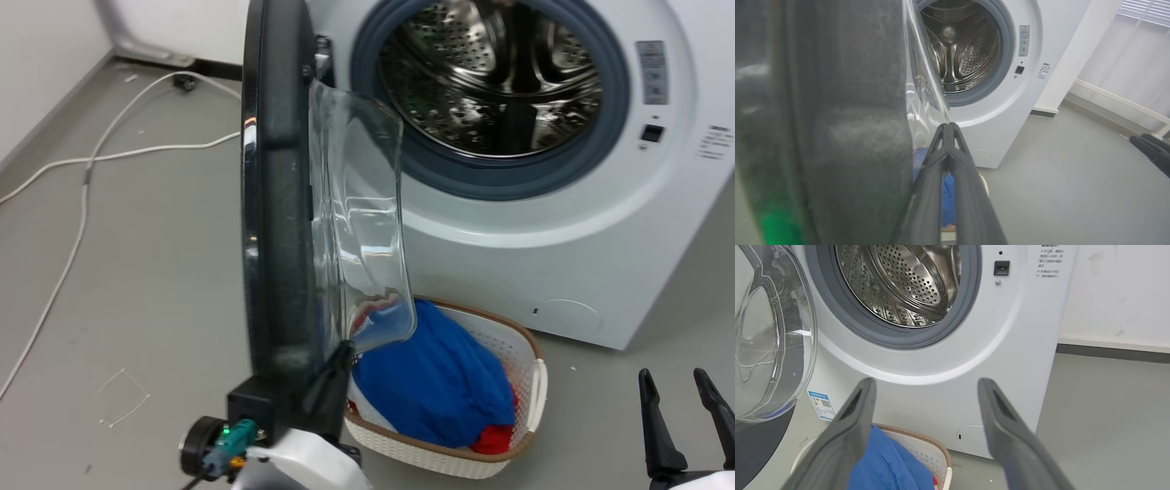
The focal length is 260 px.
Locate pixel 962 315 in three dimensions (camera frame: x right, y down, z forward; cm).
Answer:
(1.6, -9.3, 46.9)

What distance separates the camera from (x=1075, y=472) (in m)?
0.66

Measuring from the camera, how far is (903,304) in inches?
33.97

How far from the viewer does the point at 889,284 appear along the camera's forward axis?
85.8 cm

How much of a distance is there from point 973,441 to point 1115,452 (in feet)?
1.25

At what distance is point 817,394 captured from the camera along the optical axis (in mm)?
690

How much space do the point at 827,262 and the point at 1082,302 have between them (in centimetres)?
84.2

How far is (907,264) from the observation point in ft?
2.69

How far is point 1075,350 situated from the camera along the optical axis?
1.07m

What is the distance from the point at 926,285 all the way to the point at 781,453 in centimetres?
67.8

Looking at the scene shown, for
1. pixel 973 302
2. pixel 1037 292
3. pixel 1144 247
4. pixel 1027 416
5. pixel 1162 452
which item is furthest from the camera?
pixel 1144 247

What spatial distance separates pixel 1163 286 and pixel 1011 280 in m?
0.75

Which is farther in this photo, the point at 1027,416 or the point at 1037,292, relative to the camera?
the point at 1027,416

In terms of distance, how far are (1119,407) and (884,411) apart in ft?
2.33

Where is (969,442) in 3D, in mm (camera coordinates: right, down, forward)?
(39, 182, 640)

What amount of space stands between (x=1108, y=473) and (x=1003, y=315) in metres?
0.50

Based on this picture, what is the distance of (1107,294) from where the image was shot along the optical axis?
932 millimetres

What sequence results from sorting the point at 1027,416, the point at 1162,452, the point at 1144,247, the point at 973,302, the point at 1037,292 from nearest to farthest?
the point at 1037,292 → the point at 973,302 → the point at 1027,416 → the point at 1162,452 → the point at 1144,247

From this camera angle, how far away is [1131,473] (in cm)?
66.1

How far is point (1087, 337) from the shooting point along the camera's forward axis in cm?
103.0

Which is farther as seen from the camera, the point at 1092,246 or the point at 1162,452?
the point at 1092,246

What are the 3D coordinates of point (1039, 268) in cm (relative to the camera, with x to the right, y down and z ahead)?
(12.0, -13.9, 38.0)

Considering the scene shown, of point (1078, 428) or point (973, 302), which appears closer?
point (973, 302)
